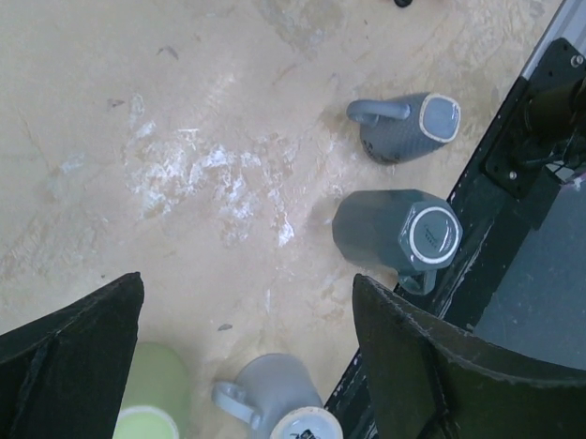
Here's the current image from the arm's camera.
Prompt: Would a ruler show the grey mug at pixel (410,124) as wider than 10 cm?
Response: no

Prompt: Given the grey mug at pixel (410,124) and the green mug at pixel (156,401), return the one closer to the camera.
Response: the green mug

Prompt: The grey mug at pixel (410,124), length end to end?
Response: 9.7 cm

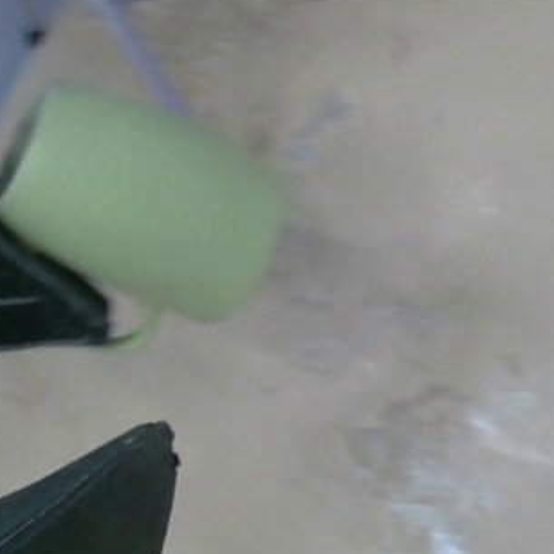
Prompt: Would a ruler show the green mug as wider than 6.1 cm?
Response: yes

